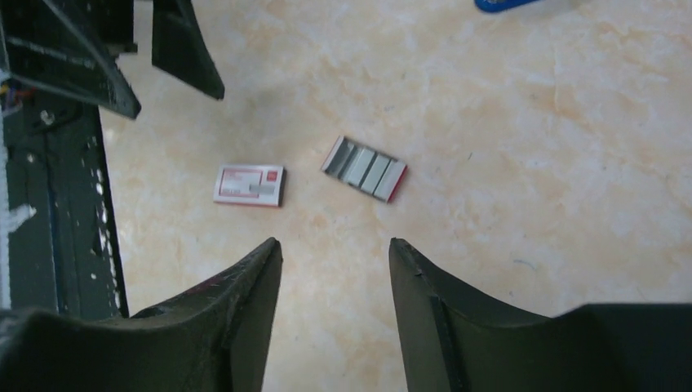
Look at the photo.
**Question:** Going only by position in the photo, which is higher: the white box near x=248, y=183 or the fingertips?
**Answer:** In the photo, the white box near x=248, y=183 appears higher than the fingertips.

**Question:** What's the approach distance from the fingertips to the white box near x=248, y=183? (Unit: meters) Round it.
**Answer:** About 0.15 m along the axis.

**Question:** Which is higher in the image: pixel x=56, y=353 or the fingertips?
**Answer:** The fingertips are higher in the image.

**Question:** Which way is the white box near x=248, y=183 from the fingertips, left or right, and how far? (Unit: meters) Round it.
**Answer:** That's 0.09 m left.

